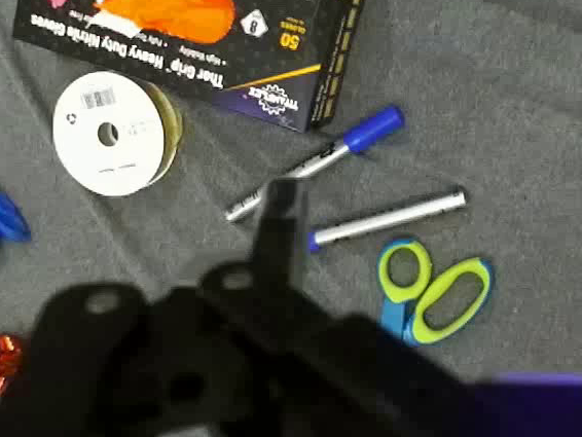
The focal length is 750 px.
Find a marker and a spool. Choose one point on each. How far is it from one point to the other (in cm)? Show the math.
Marker: at (383, 123), depth: about 55.5 cm
Spool: at (117, 126), depth: about 60.0 cm
Offset in the image plane: about 21.0 cm
Depth offset = 60.0 - 55.5 = 4.5 cm
Distance = sqrt(offset in the image plane^2 + depth offset^2) = sqrt(21.0^2 + 4.5^2) = 21.5 cm
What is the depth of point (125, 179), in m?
0.606
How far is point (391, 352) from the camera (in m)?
0.092
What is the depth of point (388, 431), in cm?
8.0
